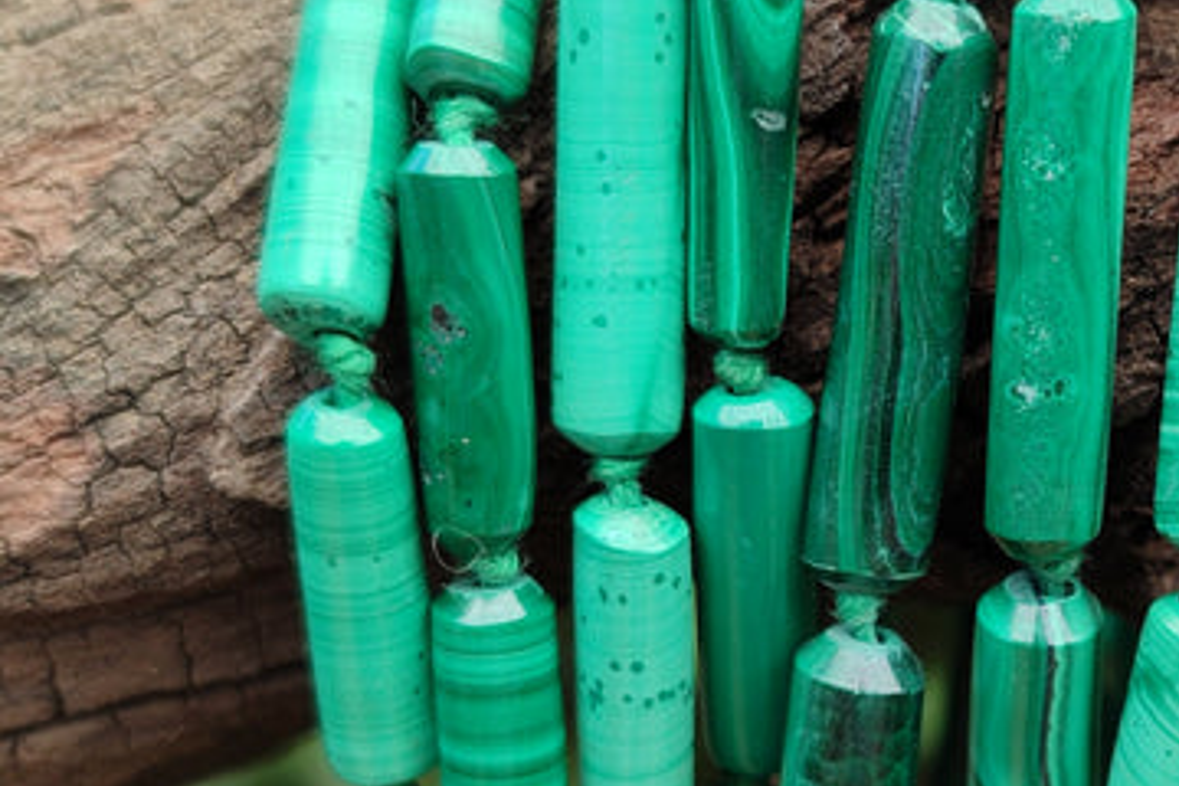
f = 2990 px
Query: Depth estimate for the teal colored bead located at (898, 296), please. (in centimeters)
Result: roughly 16.1 cm
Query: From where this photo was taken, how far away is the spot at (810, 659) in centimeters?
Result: roughly 16.6 cm
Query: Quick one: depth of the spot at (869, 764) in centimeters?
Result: roughly 16.6 cm
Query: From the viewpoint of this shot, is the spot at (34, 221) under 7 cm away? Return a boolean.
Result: false
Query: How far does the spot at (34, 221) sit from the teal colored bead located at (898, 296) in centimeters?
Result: roughly 5.0 cm
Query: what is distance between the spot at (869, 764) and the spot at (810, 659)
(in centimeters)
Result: roughly 0.7 cm
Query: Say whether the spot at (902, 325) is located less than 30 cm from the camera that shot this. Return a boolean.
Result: true
